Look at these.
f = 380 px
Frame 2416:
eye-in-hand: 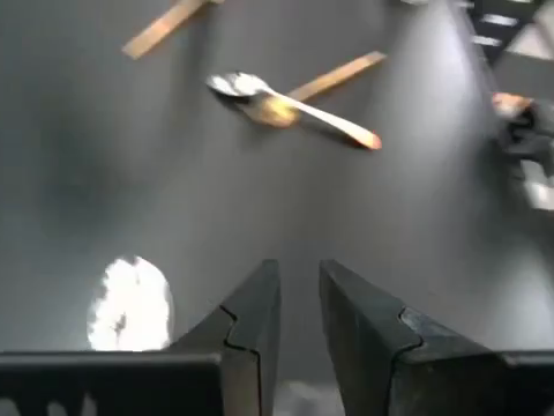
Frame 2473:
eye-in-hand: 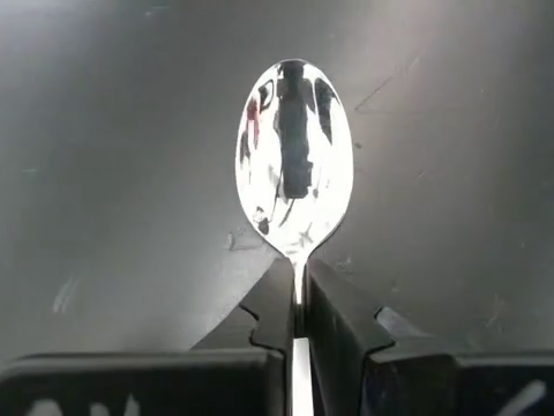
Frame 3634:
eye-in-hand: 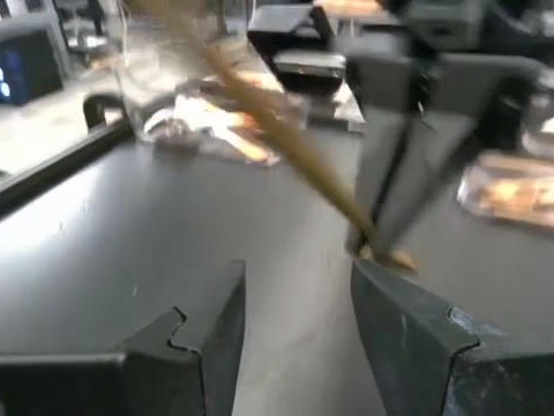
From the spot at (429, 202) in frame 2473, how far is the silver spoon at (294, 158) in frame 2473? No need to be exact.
The distance is about 4 cm.
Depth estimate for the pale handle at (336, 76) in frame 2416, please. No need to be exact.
I'd say 40 cm.
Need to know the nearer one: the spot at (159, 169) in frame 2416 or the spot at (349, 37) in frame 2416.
The spot at (159, 169) in frame 2416 is closer to the camera.
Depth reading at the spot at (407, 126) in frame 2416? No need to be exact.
The camera is 39 cm from the spot at (407, 126) in frame 2416.
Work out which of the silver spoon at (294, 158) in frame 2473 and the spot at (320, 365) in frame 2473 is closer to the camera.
Pretty sure it's the spot at (320, 365) in frame 2473.
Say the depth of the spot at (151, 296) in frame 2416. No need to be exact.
Estimated at 24 cm.
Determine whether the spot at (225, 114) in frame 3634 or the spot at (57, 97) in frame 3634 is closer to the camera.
The spot at (225, 114) in frame 3634 is the nearer one.
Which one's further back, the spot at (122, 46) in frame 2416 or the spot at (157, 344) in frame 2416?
The spot at (122, 46) in frame 2416 is farther.
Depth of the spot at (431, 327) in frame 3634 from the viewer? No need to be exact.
I'd say 7 cm.
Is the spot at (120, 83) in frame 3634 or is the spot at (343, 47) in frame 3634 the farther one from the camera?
The spot at (120, 83) in frame 3634 is farther.
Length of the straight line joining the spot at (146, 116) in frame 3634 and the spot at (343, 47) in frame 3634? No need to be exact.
~42 cm
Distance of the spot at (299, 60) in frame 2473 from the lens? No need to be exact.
Maybe 12 cm.
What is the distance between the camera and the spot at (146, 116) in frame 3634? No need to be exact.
About 54 cm from the camera.
